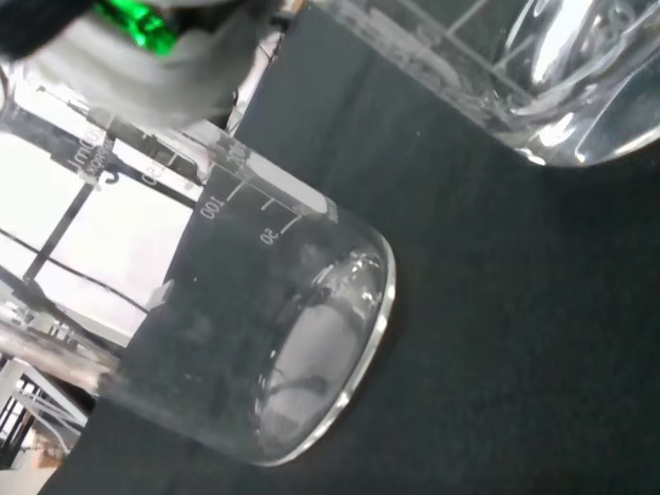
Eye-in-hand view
Query: How far away from the viewer does the point at <261, 111> sit (cm)?
Result: 47.7 cm
Query: Let me know the depth of the point at <20, 443>. (in cm)
Result: 239.4 cm
Query: How far is it from the point at <574, 344> over to the point at <20, 443> (cm)?
Result: 257.8 cm
Query: Which is nearest the camera out of the point at <574, 344> and the point at <563, 179>?
Result: the point at <574, 344>
Query: When you look at this picture and think about how far things are from the camera, which would you say is nearer, the point at <411, 348> or the point at <571, 304>?
Result: the point at <571, 304>
Query: Is the point at <7, 103> more distant from the camera than 30 cm?
Result: no
